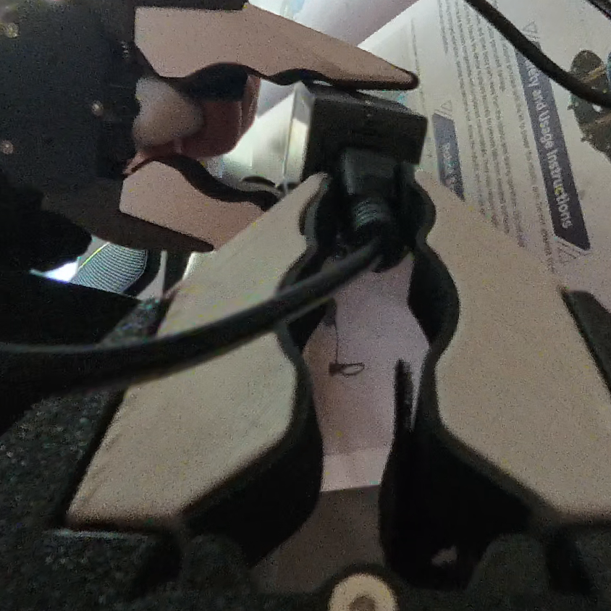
Q1. The spot at x=249, y=318 and the spot at x=135, y=95: which of them is farther from the lens?
A1. the spot at x=135, y=95

Q2. Camera-to-spot at x=344, y=57 range? (Unit: inches) Round it.
A2. around 8 inches

Q3. what is distance between the spot at x=123, y=132 and the spot at x=249, y=318
(Unit: inches) Round it.
A3. around 7 inches

Q4. For the log: distance between the spot at x=375, y=158 and the spot at x=344, y=57? (Unit: inches) Round it.
A4. around 3 inches

Q5. whats closer to the camera the spot at x=123, y=132 or the spot at x=271, y=533
A5. the spot at x=271, y=533

Q6. How far apart, point to point, are the spot at x=135, y=95 and the spot at x=271, y=533? (Unit: inches) Round it.
A6. around 8 inches

Q7. Tell me the distance between the camera and the spot at x=375, y=158. (Unit: inches) Round it.
A7. around 5 inches

